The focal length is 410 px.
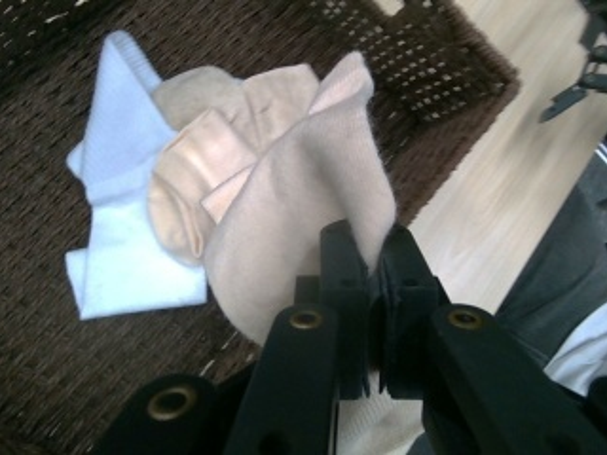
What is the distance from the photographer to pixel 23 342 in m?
0.278

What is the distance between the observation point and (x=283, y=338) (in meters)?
0.067

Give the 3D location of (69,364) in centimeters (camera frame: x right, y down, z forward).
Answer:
(-15.8, 9.3, 28.3)

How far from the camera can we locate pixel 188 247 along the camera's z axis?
0.285 m

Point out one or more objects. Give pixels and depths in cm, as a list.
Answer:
- flat light-blue sock (124, 256): 28.8 cm
- beige sock (300, 207): 12.2 cm

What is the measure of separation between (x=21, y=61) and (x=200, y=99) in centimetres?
12.5

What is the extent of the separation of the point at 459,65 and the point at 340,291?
0.849 feet

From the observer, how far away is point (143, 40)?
31.3cm

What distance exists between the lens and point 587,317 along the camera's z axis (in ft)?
1.571

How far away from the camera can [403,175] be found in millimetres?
297

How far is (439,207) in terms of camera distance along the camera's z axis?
378 mm

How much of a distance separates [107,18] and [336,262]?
0.311 metres

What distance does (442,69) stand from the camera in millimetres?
295

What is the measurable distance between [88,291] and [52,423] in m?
0.090

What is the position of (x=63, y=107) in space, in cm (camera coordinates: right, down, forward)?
(-16.9, -8.5, 29.7)

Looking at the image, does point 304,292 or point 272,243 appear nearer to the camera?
point 304,292

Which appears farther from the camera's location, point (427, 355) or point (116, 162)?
point (116, 162)

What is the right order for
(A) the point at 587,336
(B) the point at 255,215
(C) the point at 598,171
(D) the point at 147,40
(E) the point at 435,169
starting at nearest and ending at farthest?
(B) the point at 255,215 < (E) the point at 435,169 < (D) the point at 147,40 < (A) the point at 587,336 < (C) the point at 598,171
